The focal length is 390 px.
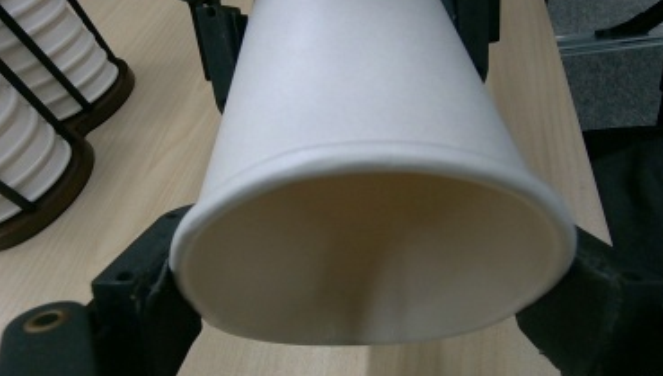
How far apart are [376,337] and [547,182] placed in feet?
0.455

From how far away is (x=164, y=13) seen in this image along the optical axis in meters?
0.431

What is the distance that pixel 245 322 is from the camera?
8.3 cm

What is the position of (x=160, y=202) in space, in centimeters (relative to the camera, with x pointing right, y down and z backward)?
(-10.8, 0.9, -24.3)

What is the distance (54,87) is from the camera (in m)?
0.292

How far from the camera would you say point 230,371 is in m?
0.165

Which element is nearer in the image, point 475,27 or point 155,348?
point 155,348

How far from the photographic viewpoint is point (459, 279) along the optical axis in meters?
0.083

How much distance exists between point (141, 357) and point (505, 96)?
0.225m

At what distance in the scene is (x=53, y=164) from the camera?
10.19 inches

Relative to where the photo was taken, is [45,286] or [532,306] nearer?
[532,306]

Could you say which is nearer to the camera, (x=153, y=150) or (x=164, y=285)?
(x=164, y=285)

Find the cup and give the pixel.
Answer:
[374, 161]

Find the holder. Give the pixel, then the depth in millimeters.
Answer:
(4, 116), 231 millimeters

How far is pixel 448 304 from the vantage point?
0.085m

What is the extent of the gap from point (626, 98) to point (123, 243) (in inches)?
34.44

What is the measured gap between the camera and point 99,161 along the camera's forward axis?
0.288 metres

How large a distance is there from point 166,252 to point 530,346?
0.135m

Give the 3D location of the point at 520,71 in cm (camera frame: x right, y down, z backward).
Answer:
(11.4, -7.1, -23.9)
